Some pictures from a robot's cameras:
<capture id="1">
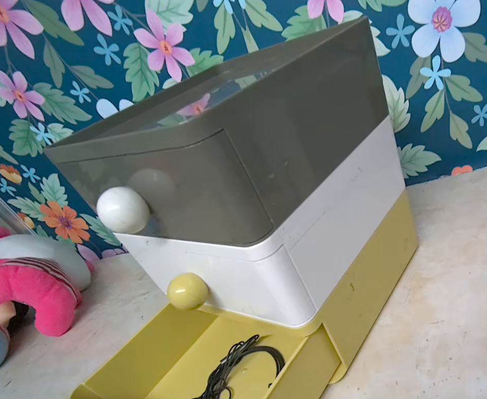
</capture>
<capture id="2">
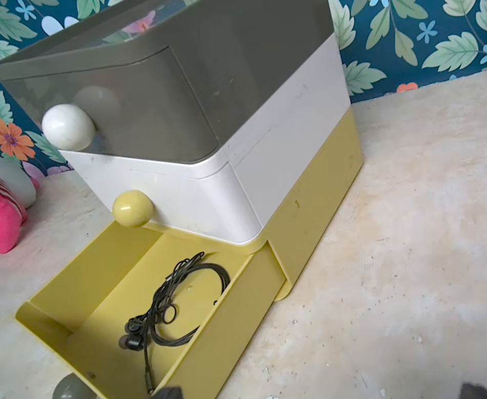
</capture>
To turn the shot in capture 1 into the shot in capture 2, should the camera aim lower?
yes
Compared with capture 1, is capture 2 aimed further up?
no
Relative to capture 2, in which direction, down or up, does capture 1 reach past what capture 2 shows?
up
